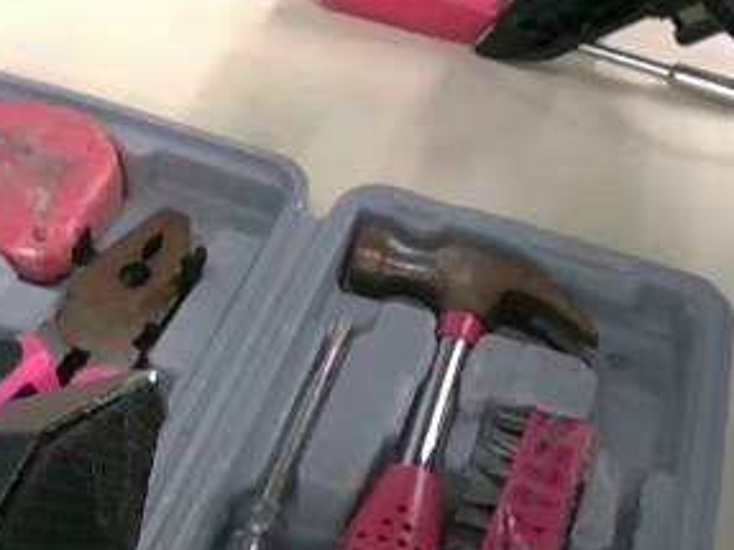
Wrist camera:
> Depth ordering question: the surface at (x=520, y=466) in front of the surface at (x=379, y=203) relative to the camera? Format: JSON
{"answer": true}
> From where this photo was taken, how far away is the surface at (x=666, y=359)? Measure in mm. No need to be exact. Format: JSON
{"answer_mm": 280}
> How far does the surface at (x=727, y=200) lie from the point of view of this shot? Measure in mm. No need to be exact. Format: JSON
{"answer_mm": 343}
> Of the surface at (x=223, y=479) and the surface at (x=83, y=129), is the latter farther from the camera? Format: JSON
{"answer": true}
